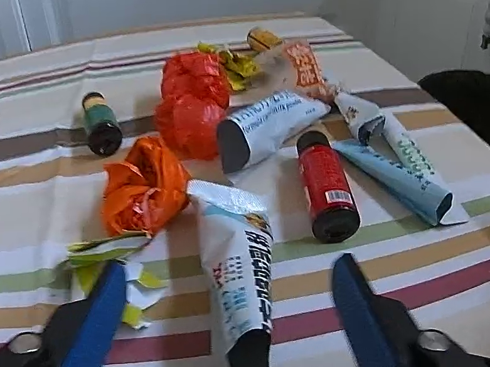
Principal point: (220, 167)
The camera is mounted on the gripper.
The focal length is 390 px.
Compute the position of the white pouch relative to the camera in centimetres. Axis convention: x right, y down, z forward.
Answer:
0.4, 3.8, 12.7
